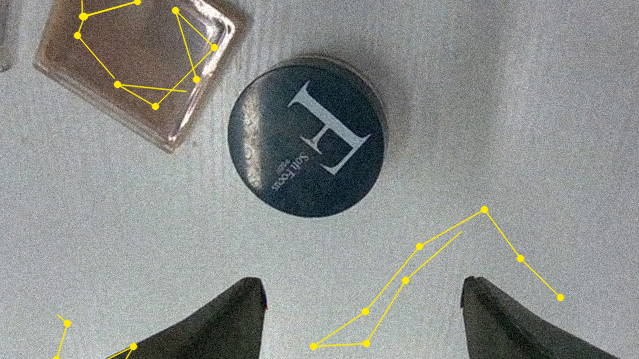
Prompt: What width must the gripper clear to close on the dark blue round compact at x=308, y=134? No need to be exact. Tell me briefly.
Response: The real width of the dark blue round compact at x=308, y=134 is roughly 6 cm.

